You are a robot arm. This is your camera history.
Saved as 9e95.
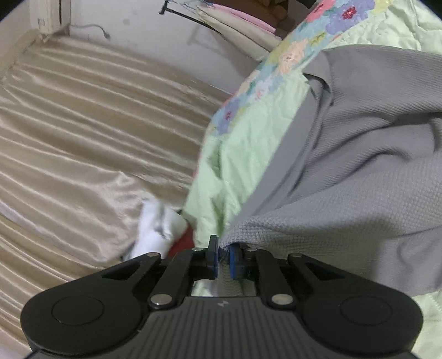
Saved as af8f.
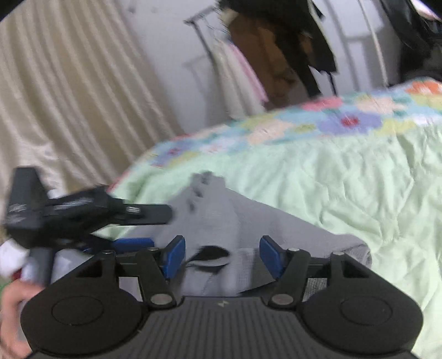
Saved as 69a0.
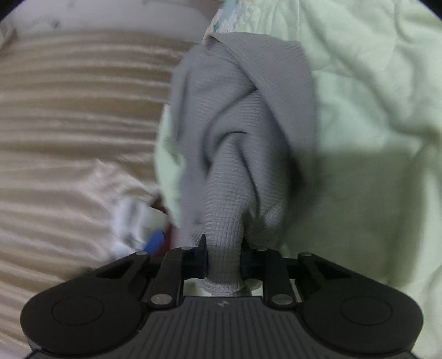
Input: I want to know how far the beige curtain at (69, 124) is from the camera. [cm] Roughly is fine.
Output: 87 centimeters
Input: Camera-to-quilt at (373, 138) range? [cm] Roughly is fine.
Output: 9 centimeters
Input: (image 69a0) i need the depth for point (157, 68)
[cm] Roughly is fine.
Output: 109 centimeters
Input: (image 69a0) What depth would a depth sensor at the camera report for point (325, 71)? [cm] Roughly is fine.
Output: 12 centimeters
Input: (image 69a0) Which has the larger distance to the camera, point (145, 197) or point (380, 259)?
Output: point (145, 197)
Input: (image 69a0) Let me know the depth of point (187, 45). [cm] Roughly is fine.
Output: 116 centimeters
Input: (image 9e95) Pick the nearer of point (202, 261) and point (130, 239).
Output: point (202, 261)
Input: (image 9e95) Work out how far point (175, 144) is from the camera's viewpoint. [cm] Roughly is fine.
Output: 131 centimeters
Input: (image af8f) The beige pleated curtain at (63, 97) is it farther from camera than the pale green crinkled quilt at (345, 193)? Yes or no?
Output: yes
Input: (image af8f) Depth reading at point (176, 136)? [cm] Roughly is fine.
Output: 152 centimeters
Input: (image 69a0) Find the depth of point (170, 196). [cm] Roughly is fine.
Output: 33 centimeters
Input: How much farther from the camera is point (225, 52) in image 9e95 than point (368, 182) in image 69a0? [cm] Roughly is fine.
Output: 114 centimeters
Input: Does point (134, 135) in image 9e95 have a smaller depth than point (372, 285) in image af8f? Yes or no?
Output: no
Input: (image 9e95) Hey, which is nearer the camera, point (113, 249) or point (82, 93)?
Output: point (113, 249)
